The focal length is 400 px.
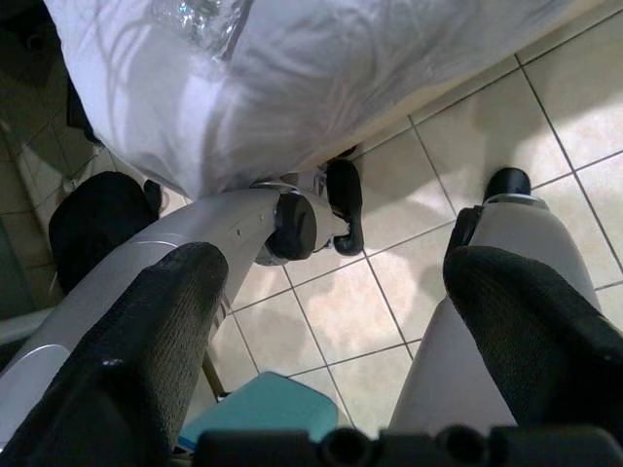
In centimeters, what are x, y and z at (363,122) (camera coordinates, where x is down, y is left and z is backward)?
(-11.6, -5.4, -41.8)

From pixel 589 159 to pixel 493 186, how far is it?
13.6 centimetres

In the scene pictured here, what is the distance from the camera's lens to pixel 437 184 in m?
0.673

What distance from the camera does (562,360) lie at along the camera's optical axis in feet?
0.209

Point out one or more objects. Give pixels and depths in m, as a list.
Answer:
- tiled floor [380, 293]: 0.765 m

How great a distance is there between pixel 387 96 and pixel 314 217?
150 mm

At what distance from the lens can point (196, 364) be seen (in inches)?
3.28

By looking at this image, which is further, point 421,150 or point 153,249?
point 421,150

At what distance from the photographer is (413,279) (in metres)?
0.730

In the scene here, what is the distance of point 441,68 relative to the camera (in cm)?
38.2

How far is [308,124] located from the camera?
14.96 inches

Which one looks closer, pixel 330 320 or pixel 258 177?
pixel 258 177

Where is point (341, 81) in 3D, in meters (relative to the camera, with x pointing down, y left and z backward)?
(-0.126, -0.024, -0.332)

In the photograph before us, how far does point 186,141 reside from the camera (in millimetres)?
356

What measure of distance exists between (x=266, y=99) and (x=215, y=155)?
77mm

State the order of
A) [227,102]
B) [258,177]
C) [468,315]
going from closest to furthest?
[468,315] → [227,102] → [258,177]

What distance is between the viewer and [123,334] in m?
0.064

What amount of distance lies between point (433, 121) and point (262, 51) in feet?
1.413
